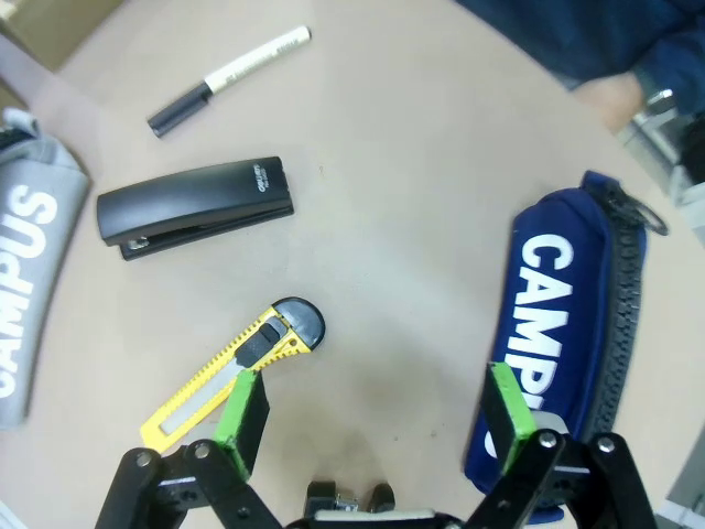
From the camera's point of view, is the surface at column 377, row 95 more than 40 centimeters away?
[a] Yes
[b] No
[b] No
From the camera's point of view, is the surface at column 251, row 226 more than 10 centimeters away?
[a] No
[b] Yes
[b] Yes
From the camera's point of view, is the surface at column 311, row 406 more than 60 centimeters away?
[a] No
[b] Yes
[a] No
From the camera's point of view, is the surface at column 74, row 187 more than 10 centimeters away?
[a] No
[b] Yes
[b] Yes
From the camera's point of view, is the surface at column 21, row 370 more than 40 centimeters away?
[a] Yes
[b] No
[b] No
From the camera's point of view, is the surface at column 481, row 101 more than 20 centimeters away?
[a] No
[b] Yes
[b] Yes
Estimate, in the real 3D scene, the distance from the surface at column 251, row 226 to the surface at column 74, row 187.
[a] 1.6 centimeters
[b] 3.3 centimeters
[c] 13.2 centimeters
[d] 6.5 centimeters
[c] 13.2 centimeters
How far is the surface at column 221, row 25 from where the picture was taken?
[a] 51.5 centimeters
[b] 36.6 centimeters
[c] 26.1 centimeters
[c] 26.1 centimeters
